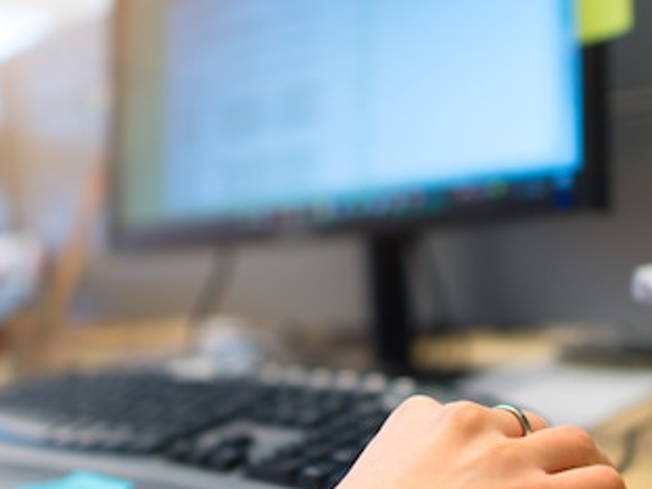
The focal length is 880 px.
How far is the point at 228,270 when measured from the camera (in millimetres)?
1322

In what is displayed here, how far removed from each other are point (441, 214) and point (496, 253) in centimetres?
27

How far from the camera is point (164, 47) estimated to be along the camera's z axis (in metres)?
1.08

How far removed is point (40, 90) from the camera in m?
1.57

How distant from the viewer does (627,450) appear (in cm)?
55

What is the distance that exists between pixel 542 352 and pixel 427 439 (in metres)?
0.55

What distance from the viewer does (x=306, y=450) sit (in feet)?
1.57

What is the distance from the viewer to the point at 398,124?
802 millimetres

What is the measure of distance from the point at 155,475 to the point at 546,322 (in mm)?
582

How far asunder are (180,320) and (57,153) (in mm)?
395

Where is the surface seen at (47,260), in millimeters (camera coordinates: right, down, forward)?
(-390, 23, 1253)

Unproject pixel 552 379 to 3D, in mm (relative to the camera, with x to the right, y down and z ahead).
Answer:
(195, 116, 743)

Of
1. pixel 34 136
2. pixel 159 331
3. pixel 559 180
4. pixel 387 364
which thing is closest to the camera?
pixel 559 180

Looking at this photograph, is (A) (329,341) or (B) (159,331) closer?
(A) (329,341)

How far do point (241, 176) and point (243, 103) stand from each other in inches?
3.1

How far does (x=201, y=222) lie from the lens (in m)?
1.01

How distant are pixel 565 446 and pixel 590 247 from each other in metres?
0.56

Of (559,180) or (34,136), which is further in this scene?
(34,136)

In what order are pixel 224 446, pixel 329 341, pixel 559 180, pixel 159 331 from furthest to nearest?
pixel 159 331 → pixel 329 341 → pixel 559 180 → pixel 224 446

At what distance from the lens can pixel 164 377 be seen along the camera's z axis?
734mm

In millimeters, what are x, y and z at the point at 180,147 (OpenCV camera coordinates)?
(-170, -113, 1047)

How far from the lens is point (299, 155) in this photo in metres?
0.89

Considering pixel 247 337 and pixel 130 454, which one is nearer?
pixel 130 454
